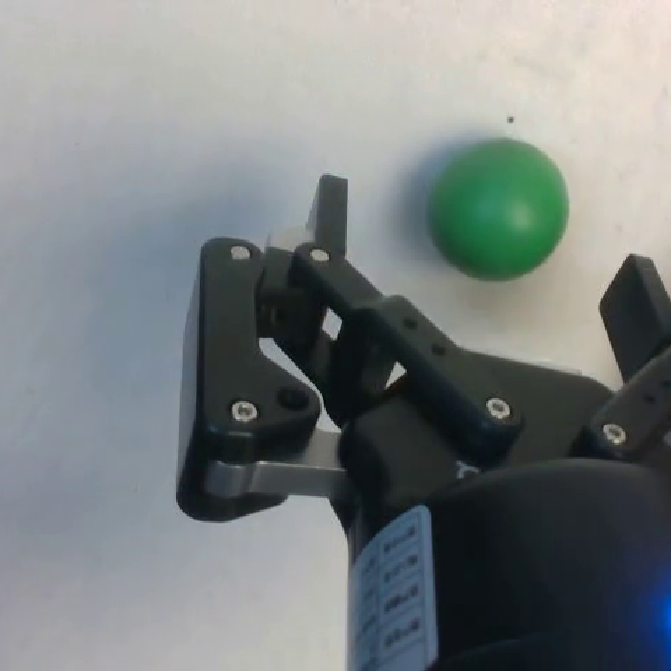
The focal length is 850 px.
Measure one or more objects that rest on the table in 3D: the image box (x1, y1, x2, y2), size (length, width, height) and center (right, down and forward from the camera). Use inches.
green ball: [428, 140, 569, 281]; [1.6, 1.4, 1.7]; [2.0, -1.7, 10.5] in

